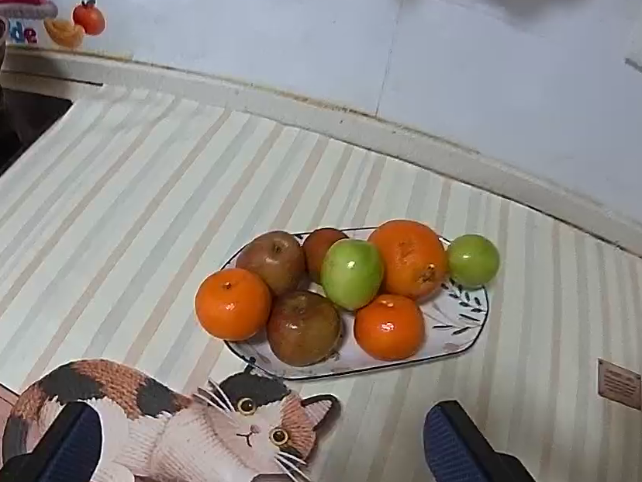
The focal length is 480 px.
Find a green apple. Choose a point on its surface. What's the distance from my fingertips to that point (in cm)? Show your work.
Where the fingertips would meet: at (259, 399), depth ≈ 13.1 cm
Green apple: at (353, 271), depth ≈ 38.9 cm
Ahead = object depth − fingertip depth = 38.9 − 13.1 = 25.8 cm
Right of the fingertips ≈ 7.8 cm
Down from the fingertips ≈ -3.8 cm
Total distance = √(ahead² + right² + down²) = √(25.8² + 7.8² + (-3.8)²) = 27.2 cm
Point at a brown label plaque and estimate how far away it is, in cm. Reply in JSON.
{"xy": [616, 383], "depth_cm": 42.4}
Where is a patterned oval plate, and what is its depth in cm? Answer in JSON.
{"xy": [457, 313], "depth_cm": 45.8}
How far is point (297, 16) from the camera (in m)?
0.516
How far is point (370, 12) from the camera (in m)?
0.478
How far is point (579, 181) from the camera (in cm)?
52.3
